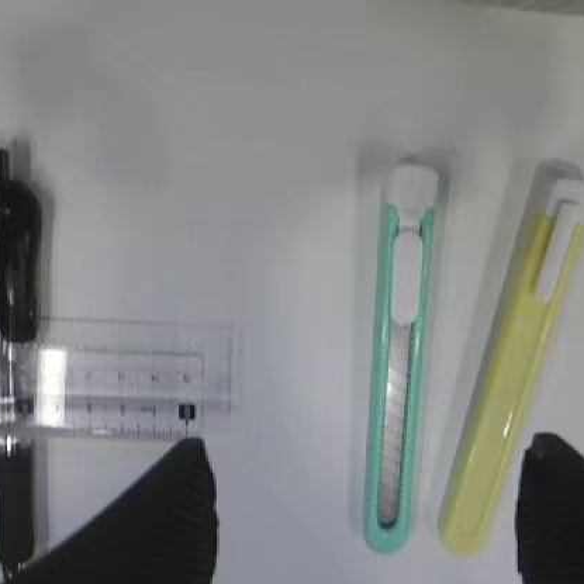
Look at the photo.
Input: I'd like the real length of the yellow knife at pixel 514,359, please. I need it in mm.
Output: about 128 mm
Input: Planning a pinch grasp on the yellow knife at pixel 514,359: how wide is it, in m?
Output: about 0.016 m
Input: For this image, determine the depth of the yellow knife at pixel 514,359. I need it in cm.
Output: about 22.0 cm
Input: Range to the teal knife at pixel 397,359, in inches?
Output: about 8.9 in
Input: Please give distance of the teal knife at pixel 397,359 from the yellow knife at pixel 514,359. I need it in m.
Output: about 0.037 m
